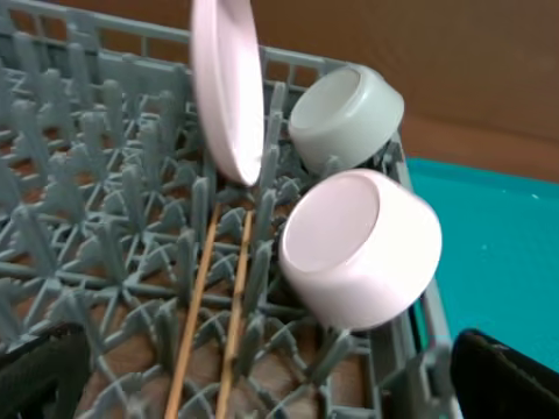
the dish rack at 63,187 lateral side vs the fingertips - Left
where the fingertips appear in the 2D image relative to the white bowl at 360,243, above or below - Below
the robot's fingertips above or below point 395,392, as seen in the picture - Above
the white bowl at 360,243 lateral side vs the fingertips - Right
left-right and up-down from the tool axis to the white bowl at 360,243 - Right 2.1 inches; down 1.9 inches
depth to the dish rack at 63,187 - 12.0 inches
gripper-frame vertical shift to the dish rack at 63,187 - Down 1.8 inches
